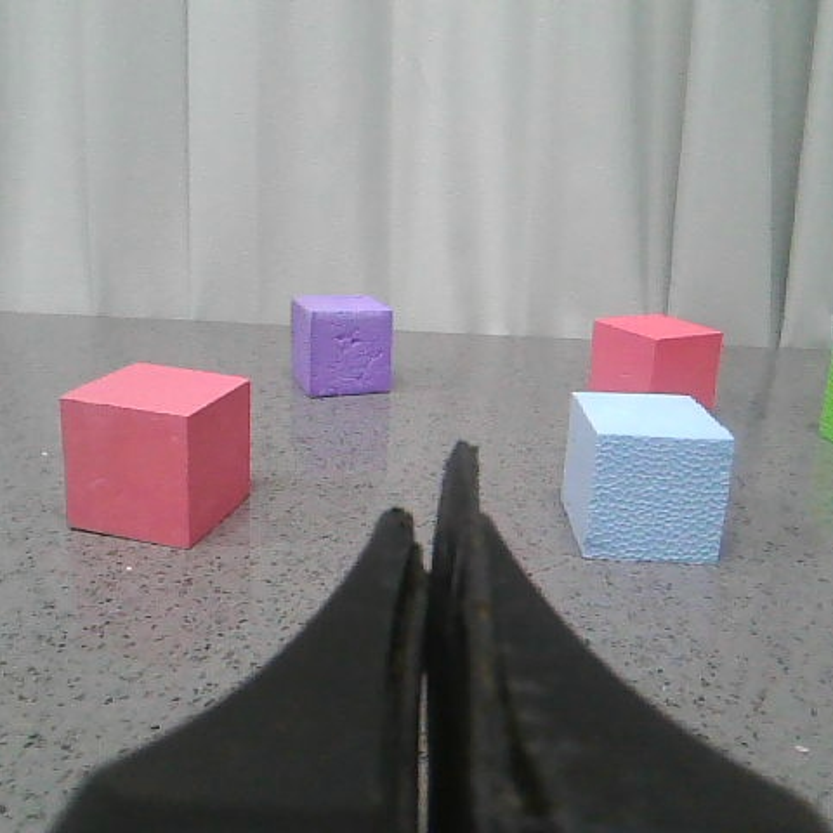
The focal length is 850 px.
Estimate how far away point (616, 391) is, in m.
0.570
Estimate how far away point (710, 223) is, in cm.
76.4
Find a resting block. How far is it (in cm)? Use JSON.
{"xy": [648, 455], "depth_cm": 36.3}
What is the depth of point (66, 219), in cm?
77.3
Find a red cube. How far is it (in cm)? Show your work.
Pixel: (644, 354)
Opposite edges: (592, 347), (717, 366)
Apparent size = √((717 − 592)² + (366 − 347)²) = 126 px
Actual size ≈ 8.2 cm
Depth = focal length × actual size ÷ apparent size = 850 × 8.2 ÷ 126 = 55.3 cm
